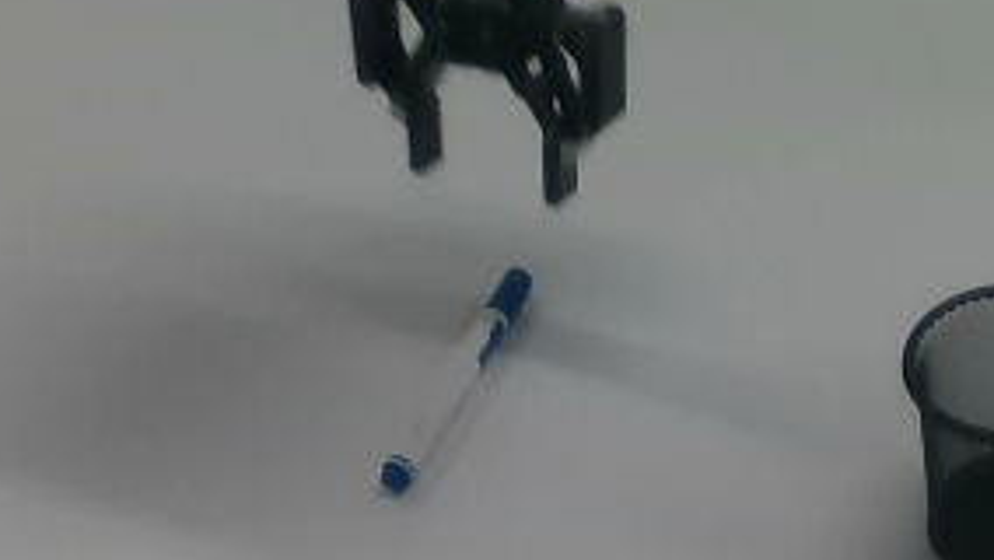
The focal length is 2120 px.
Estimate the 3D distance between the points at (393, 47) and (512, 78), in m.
0.089
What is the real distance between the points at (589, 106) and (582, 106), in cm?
0.4
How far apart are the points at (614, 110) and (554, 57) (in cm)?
3.9
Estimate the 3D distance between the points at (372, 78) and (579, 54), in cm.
12.4
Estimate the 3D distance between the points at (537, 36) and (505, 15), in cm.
1.8
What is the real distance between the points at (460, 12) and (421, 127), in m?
0.076
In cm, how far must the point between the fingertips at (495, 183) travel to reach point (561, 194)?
4.4
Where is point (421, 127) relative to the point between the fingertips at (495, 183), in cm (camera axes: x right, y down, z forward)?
-3.6, -2.8, -0.1
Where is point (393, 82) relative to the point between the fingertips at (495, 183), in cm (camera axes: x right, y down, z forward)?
-5.0, -5.0, -0.3
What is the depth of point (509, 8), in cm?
98.7
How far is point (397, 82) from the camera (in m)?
1.042
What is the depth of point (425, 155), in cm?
105.2
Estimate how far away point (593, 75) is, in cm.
97.7
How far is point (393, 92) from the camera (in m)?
1.039
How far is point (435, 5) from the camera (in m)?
1.007
